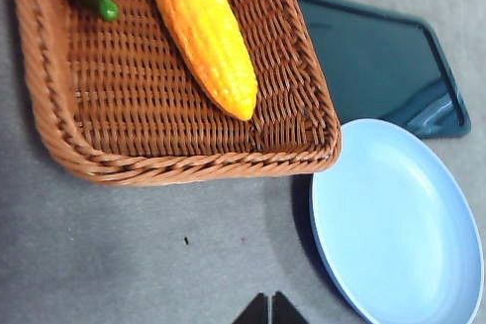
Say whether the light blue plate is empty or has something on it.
The light blue plate is empty.
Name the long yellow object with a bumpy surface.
It is an ear of corn.
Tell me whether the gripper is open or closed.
The gripper looks closed or nearly closed, with its dark tips close together.
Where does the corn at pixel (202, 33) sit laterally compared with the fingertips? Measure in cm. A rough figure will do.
left 5
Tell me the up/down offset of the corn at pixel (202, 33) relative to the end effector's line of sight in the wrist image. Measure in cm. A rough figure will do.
up 7
